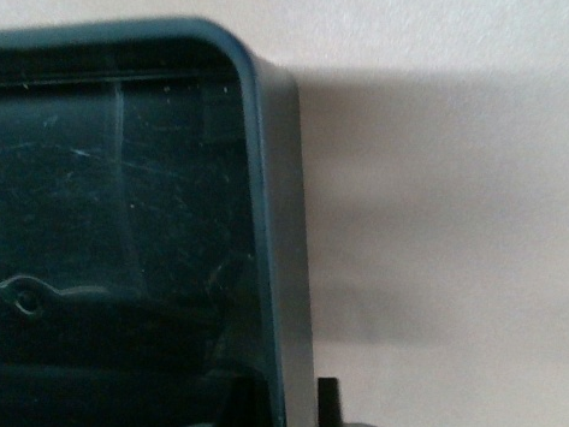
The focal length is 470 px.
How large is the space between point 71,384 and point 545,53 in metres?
0.26

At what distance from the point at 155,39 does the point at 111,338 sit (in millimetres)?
166

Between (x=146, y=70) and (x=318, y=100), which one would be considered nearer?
(x=146, y=70)

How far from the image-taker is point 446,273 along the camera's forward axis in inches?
8.09

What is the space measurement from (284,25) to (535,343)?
7.08 inches

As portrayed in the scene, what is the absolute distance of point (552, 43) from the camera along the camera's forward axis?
0.17 m

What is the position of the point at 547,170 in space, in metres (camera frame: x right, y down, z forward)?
(0.108, -0.018, 0.183)

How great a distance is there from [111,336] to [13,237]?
0.205ft

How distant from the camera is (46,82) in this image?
7.47 inches

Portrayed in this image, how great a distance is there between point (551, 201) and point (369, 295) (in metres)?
0.09

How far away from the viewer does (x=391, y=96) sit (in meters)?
0.19

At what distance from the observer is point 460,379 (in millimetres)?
220

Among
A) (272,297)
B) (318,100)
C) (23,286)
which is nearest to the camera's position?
(272,297)

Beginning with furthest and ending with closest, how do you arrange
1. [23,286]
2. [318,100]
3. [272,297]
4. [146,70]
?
[23,286] → [318,100] → [146,70] → [272,297]

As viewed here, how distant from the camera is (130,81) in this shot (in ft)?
0.60

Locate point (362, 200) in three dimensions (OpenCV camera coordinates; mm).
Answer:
(34, -6, 203)

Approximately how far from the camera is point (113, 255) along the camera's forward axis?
211 mm

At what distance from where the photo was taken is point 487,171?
0.619ft

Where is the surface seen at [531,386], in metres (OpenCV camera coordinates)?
(0.119, 0.084, 0.213)

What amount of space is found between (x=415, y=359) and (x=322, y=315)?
0.05 m

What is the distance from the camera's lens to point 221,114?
0.602 ft

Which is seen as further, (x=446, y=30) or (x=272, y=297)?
(x=446, y=30)
